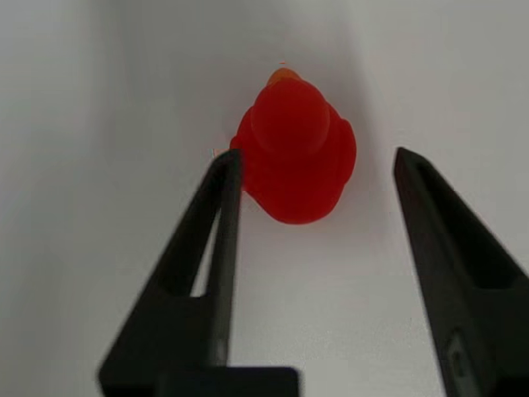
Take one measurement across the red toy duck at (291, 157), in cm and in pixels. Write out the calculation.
True size ≈ 4.3 cm
Edges: (259, 205), (329, 103)
Size in pixels = √((329 − 259)² + (205 − 103)²) = 124 px
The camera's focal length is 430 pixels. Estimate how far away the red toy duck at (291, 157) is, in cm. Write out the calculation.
Depth = focal length × true size ÷ size in pixels = 430 × 4.3 ÷ 124 = 14.9 cm
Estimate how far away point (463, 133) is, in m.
0.184
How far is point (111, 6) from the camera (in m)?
0.186
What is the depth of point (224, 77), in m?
0.184
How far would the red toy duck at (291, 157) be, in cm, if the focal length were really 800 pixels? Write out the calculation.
Depth = focal length × true size ÷ size in pixels = 800 × 4.3 ÷ 124 = 27.7 cm
